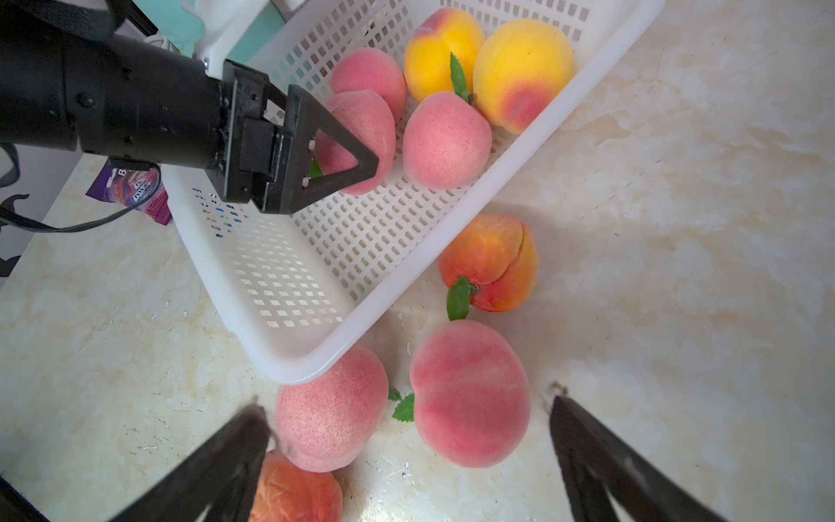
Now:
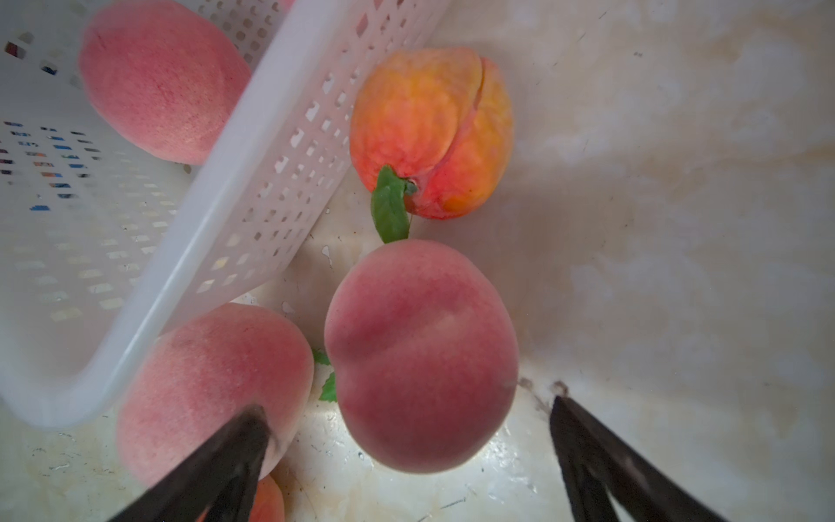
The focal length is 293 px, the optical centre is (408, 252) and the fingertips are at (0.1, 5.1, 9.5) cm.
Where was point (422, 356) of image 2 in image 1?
[480, 385]
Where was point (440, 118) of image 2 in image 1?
[499, 259]
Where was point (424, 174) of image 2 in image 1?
[484, 284]
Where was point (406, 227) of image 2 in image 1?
[466, 312]
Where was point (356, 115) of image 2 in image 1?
[450, 246]
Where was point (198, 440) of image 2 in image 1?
[336, 415]
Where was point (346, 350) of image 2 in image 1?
[434, 376]
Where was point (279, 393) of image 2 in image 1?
[375, 402]
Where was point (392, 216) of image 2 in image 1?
[458, 303]
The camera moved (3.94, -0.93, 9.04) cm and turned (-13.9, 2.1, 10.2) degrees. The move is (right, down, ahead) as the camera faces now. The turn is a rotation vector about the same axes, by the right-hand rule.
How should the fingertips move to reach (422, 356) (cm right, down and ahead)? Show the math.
In image 1: (480, 385)
Lens distortion: small, but non-square pixels can throw off triangulation
Estimated depth: about 9.5 cm
Right of the camera: about 0.4 cm
Down from the camera: about 3.2 cm
Offset = (right, down, depth) - fingertips = (0.4, 3.2, 9.5) - (0.1, 5.1, 9.5) = (0.3, -1.9, 0.0) cm
Between the fingers? maybe
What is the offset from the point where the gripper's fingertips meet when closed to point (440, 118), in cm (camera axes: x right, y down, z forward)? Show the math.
In image 1: (499, 259)
Lens distortion: small, but non-square pixels can throw off triangulation
Estimated depth: about 10.6 cm
Right of the camera: about 1.2 cm
Down from the camera: about -4.5 cm
Offset = (right, down, depth) - fingertips = (1.2, -4.5, 10.6) - (0.1, 5.1, 9.5) = (1.1, -9.6, 1.1) cm
Between the fingers? no
